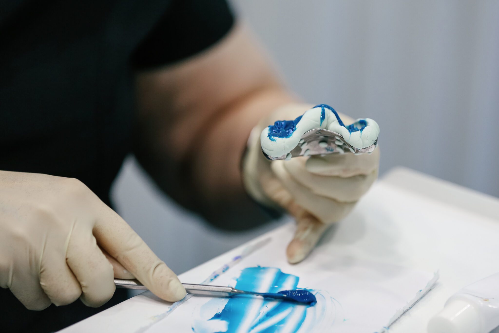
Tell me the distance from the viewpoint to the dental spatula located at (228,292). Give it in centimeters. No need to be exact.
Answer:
Approximately 37 centimeters.
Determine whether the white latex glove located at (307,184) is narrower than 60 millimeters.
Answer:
nope
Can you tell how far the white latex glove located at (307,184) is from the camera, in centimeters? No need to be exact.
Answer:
That's 42 centimeters.
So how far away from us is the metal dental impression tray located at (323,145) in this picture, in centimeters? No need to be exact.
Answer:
Roughly 38 centimeters from the viewpoint.
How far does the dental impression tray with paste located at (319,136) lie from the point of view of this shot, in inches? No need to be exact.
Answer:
Close to 14 inches.
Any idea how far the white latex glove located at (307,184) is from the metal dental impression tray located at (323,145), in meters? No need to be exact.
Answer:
About 0.05 meters, straight-line.
